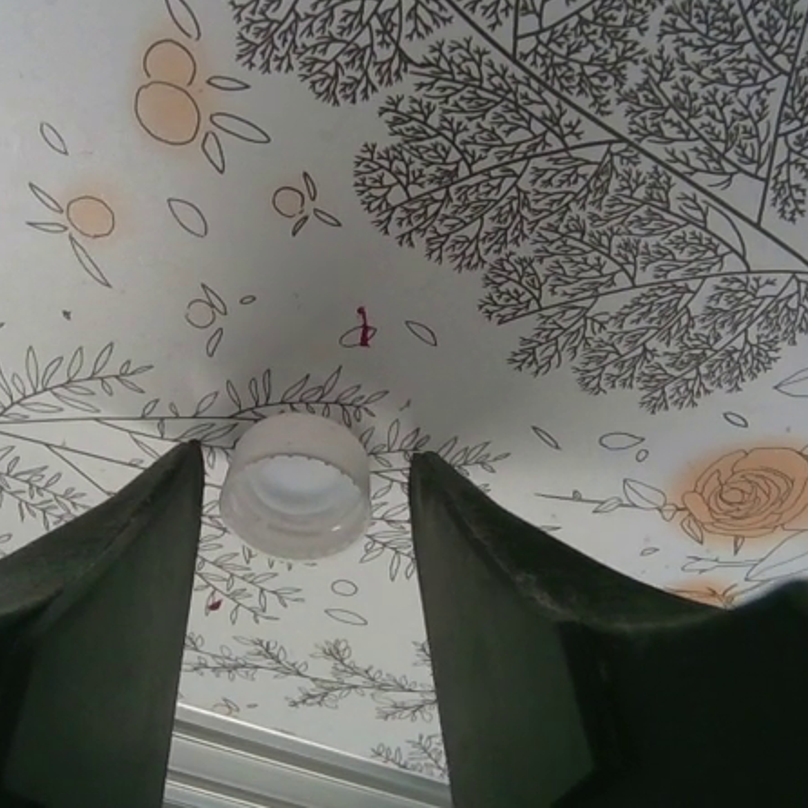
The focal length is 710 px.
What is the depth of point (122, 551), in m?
0.088
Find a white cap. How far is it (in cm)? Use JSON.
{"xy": [296, 490], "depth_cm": 14.5}
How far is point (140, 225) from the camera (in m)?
0.128
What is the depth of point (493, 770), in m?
0.082
